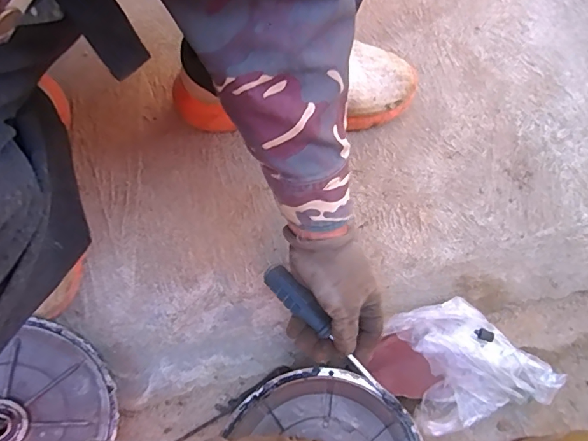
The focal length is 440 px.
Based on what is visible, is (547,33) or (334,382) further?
(547,33)

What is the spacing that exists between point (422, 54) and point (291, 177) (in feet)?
1.038

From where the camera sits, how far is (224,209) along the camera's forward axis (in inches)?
21.11

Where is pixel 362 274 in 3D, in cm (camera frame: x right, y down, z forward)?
(6.8, 5.3, 43.1)

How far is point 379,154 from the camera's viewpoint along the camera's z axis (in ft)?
1.773

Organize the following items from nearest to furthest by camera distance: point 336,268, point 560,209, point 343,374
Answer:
point 336,268
point 343,374
point 560,209

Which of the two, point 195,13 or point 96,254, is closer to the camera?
point 195,13

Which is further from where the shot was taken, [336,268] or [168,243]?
[168,243]

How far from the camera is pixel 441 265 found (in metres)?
0.520

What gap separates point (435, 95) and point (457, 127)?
51 millimetres

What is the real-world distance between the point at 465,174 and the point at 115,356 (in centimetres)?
46.0

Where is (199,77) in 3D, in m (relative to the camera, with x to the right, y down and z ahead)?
(-0.090, -0.140, 0.450)

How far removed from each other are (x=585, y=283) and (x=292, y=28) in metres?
0.470

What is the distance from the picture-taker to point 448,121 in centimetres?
54.5

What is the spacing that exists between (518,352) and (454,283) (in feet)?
0.346

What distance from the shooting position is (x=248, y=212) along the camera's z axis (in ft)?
1.757

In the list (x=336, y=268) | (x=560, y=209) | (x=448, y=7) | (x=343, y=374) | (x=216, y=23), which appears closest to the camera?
(x=216, y=23)

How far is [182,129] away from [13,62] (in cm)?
24.3

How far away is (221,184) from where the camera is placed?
1.774ft

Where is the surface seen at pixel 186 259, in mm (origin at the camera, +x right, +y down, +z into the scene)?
(-120, 45, 532)

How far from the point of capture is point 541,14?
1.877 feet

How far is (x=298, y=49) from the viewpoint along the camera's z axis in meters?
0.311

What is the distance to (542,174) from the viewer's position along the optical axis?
52.6 centimetres
